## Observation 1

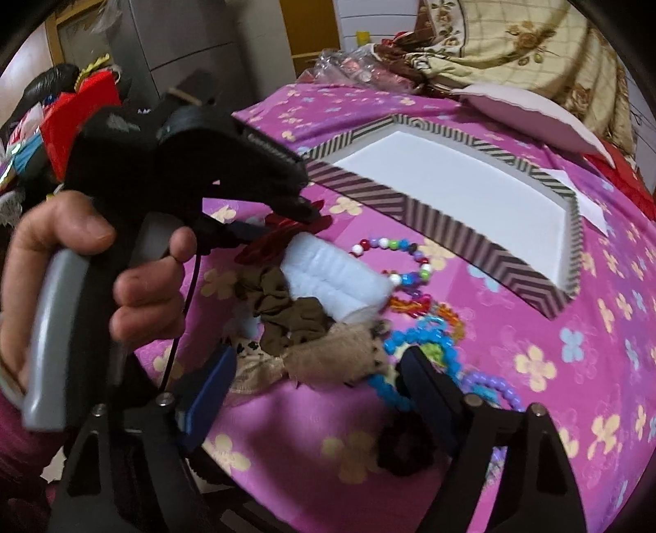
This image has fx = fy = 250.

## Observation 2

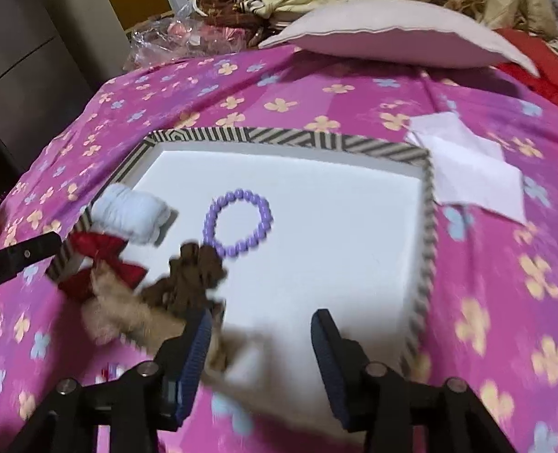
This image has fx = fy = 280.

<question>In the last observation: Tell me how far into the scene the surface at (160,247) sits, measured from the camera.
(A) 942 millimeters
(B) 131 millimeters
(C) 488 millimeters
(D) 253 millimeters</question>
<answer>D</answer>
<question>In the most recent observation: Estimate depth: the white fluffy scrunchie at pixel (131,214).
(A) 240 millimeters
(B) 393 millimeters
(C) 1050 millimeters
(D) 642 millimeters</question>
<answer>A</answer>
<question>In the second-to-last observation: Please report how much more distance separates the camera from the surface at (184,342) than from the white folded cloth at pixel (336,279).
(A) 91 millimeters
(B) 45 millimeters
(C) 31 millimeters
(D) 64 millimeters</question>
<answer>C</answer>
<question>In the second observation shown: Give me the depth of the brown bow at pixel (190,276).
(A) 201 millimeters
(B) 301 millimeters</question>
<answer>A</answer>
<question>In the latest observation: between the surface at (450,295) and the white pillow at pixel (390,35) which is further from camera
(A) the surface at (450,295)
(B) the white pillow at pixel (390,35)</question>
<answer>B</answer>
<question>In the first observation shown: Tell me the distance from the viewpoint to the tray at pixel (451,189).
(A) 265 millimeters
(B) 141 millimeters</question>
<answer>A</answer>
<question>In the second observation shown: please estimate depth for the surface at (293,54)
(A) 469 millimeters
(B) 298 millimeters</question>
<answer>A</answer>
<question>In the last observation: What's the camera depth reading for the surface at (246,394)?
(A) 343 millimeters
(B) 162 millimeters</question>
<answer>B</answer>
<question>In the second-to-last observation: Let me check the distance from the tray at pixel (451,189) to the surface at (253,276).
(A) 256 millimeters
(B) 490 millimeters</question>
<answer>A</answer>
